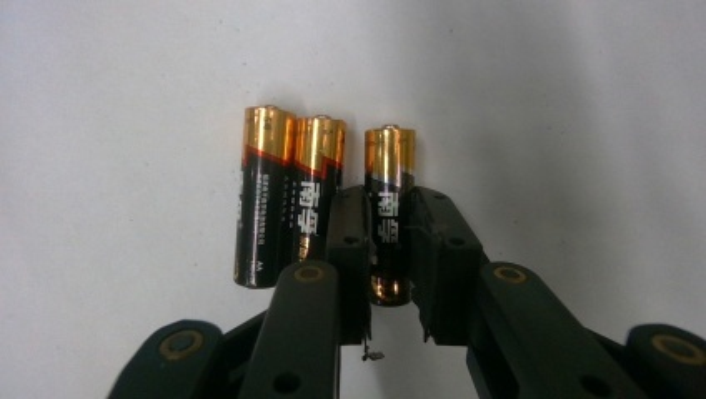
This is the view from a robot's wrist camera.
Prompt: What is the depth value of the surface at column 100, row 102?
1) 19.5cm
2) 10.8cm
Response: 2)

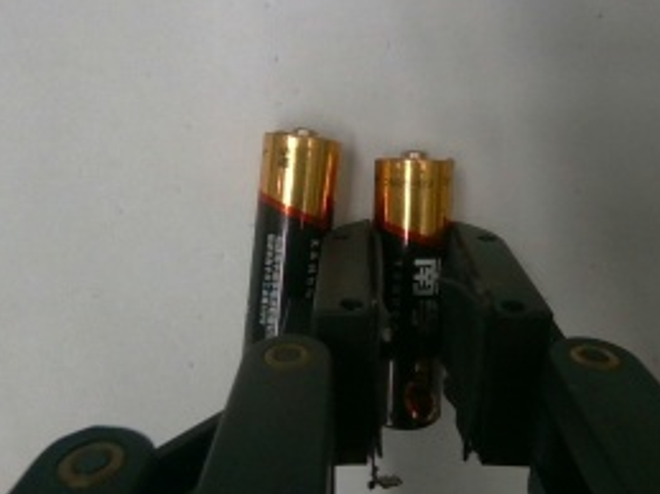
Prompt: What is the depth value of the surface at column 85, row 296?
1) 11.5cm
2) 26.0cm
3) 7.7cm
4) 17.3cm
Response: 1)

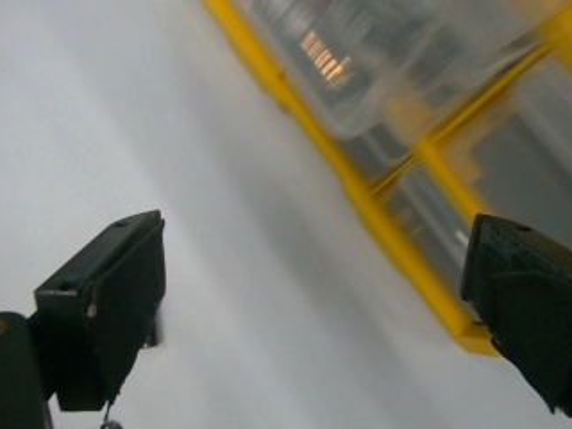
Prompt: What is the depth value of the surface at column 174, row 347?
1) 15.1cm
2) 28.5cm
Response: 2)

